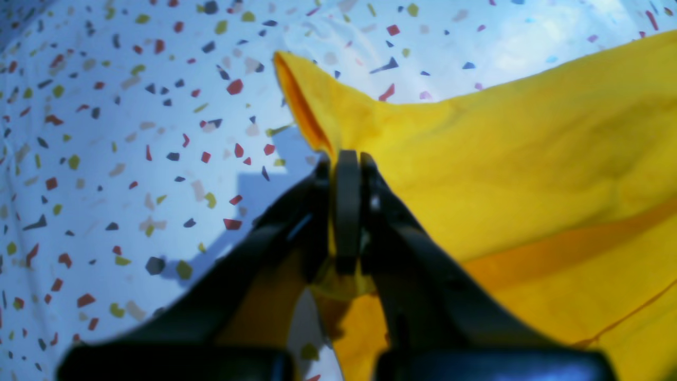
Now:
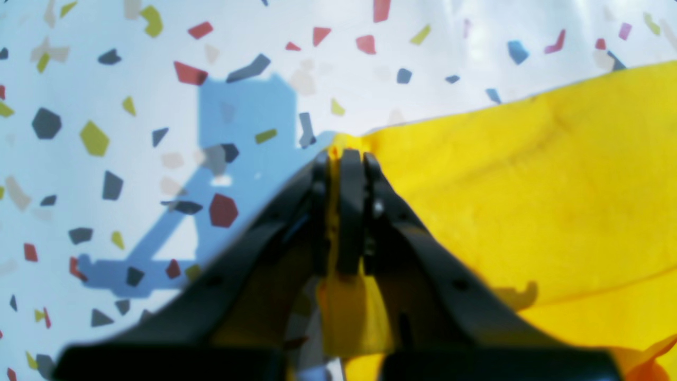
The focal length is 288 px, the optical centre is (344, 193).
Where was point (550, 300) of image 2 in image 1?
hidden
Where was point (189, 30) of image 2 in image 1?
[230, 200]
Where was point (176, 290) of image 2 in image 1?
hidden
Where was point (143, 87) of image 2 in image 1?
[208, 235]
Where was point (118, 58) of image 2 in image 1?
[193, 222]
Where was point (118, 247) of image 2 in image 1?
hidden
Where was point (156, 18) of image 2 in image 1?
[212, 197]
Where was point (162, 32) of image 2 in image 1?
[216, 204]
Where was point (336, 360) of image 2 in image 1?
out of view
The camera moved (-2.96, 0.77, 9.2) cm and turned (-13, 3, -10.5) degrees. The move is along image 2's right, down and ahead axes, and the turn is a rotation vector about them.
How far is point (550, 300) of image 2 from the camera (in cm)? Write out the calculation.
Same point in image 1: hidden, so can't triangulate
Depth by eye ≈ 11.8 cm
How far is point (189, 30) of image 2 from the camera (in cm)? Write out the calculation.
Same point in image 1: (230, 200)
Lens distortion: small
Corrected for the turn = (230, 200) rotated by (13, -3, 10.5) degrees = (215, 110)
Shift in y = 110 − 30 = 80 px
Pixels from centre = 110 − 193 = -83 px
Depth = (focal length × move down − pixels from centre × move ahead) / shift = (288 × 0.77 − (-83) × 9.2) / 80 = (221.76 − (-763.6)) / 80 = 985.36 / 80 = 12.3 cm
